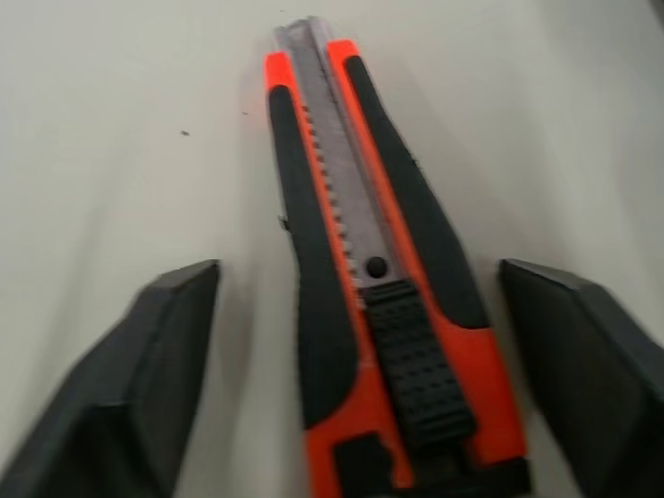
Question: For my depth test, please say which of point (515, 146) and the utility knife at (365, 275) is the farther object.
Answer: I'd go with point (515, 146).

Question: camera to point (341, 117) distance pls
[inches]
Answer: It's roughly 4.4 inches from the lens.

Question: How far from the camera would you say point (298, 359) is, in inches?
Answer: About 3.1 inches from the camera.

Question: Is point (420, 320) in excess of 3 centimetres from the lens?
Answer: yes

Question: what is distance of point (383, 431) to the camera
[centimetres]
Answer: 7.4 centimetres or so.

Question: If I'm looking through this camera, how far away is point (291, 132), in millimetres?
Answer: That's 107 millimetres.

